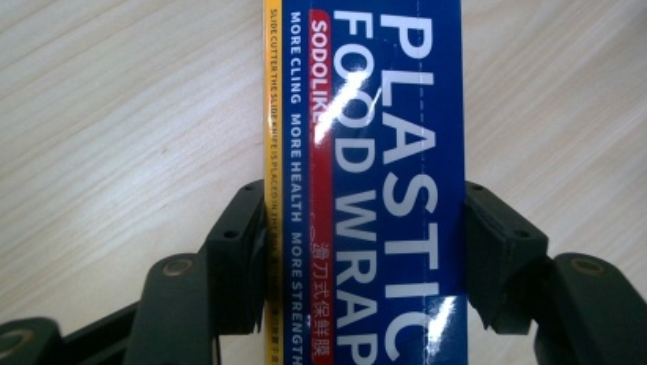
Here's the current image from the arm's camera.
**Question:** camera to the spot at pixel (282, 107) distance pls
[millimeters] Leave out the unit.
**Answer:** 89

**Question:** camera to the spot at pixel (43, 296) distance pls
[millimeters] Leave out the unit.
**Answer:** 161

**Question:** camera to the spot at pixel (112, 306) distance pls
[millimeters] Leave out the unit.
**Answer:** 167

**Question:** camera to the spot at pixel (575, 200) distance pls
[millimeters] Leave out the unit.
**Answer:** 208

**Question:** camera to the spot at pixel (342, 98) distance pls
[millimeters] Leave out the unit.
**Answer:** 90

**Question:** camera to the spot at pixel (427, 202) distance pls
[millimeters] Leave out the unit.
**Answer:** 90

